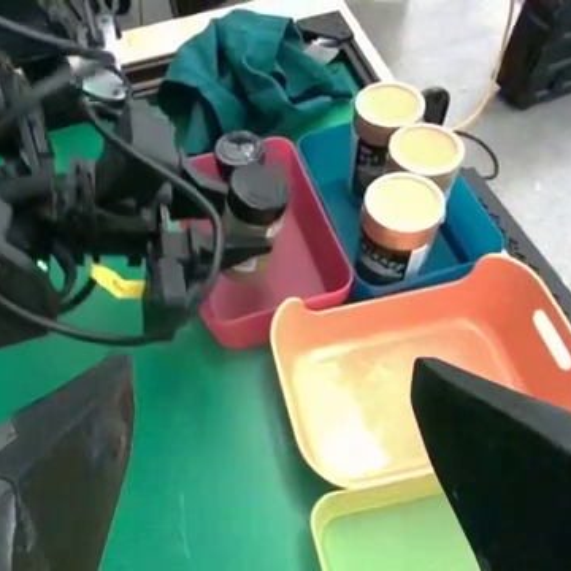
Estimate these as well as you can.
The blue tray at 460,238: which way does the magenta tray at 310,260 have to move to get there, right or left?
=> right
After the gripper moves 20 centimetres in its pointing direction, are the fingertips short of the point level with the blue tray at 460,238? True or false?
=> true
